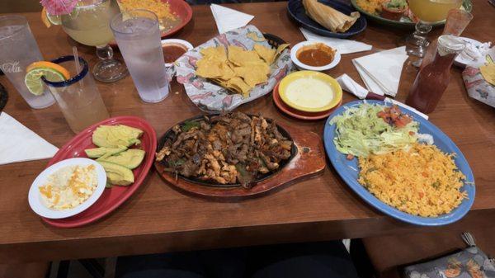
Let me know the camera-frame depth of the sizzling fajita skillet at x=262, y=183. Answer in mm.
686mm.
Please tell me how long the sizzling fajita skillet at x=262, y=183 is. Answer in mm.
291mm.
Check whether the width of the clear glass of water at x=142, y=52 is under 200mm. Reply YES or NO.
YES.
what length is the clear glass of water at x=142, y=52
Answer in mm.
190mm.
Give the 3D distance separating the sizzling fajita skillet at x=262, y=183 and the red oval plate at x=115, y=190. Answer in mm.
257mm.
